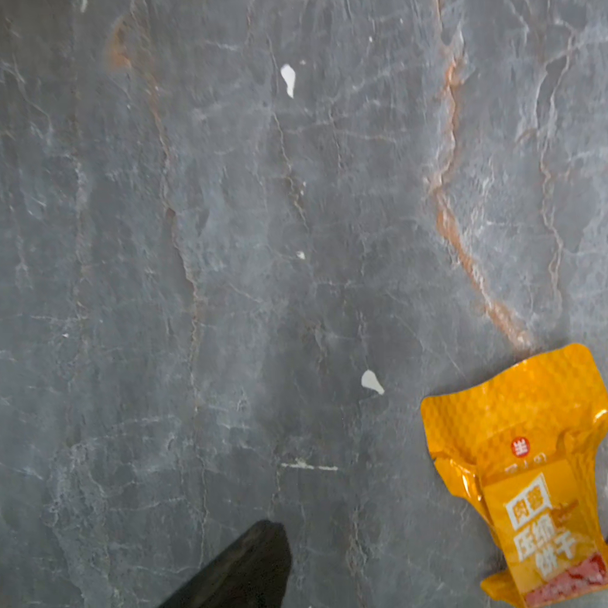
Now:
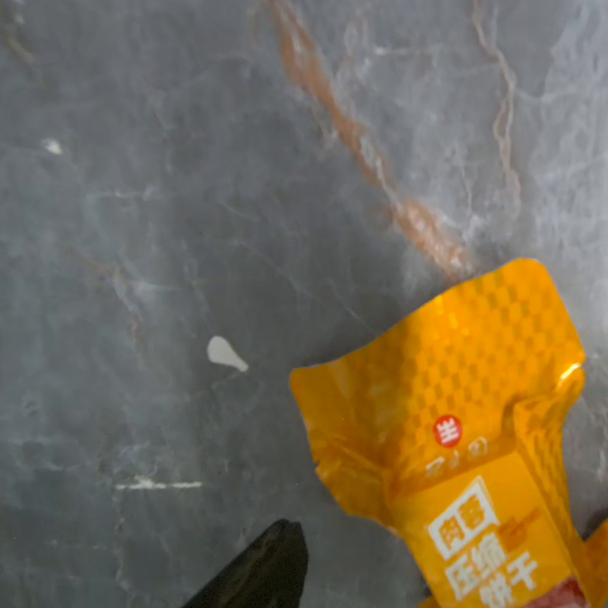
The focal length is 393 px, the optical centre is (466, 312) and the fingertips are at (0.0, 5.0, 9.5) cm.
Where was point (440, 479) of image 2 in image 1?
[515, 474]
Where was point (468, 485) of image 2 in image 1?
[534, 479]
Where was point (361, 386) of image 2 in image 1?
[466, 412]
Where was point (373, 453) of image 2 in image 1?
[471, 456]
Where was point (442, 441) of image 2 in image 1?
[516, 453]
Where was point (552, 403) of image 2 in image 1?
[589, 433]
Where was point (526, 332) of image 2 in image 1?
[575, 387]
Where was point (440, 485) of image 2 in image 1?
[515, 477]
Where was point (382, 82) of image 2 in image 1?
[488, 238]
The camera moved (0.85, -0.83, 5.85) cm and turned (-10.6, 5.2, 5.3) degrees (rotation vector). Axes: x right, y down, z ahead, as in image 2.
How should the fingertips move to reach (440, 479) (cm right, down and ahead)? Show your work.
Match in image 1: (515, 474)
Lens distortion: small
Corrected for the turn = (515, 474) rotated by (10.6, -5.2, -5.3) degrees = (488, 390)
Disparity in y = 390 − 479 = -89 px
Pixels from centre = 390 − 312 = 78 px
Depth = (focal length × move down − pixels from centre × move ahead) ÷ disparity = (393 × (-0.83) − 78 × 5.85) ÷ (-89) = (-326.19 − 456.3) ÷ (-89) = -782.49 ÷ (-89) = 8.8 cm
Right of the camera ≈ -0.6 cm
Down from the camera ≈ 3.5 cm
Offset = (right, down, depth) − fingertips = (-0.6, 3.5, 8.8) − (0.0, 5.0, 9.5) = (-0.6, -1.5, -0.7) cm
Would closing now pinch that exact spot? maybe
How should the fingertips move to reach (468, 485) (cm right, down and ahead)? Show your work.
Match in image 1: (534, 479)
Lens distortion: small
Corrected for the turn = (534, 479) rotated by (10.6, -5.2, -5.3) degrees = (506, 392)
Disparity in y = 392 − 485 = -93 px
Pixels from centre = 392 − 312 = 80 px
Depth = (focal length × move down − pixels from centre × move ahead) ÷ disparity = (393 × (-0.83) − 80 × 5.85) ÷ (-93) = (-326.19 − 468) ÷ (-93) = -794.19 ÷ (-93) = 8.5 cm
Right of the camera ≈ 0.0 cm
Down from the camera ≈ 3.5 cm
Offset = (right, down, depth) − fingertips = (0.0, 3.5, 8.5) − (0.0, 5.0, 9.5) = (0.0, -1.5, -1.0) cm
Would closing now pinch that exact spot? maybe
